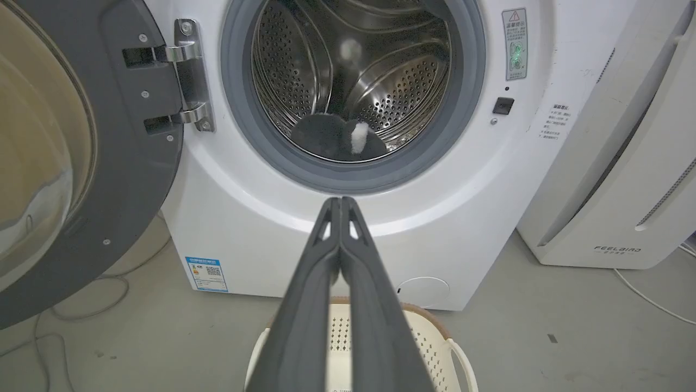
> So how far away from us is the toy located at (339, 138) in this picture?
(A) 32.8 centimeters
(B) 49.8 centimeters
(B)
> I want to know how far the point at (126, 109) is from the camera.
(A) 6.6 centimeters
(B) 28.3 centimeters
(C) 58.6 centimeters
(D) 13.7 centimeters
(B)
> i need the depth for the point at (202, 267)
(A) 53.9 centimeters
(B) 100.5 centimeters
(A)
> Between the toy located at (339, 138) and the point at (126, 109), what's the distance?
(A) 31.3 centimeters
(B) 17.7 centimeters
(A)
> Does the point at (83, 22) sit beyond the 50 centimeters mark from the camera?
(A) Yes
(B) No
(B)
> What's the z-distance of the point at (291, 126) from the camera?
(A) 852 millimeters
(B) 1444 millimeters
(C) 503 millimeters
(C)
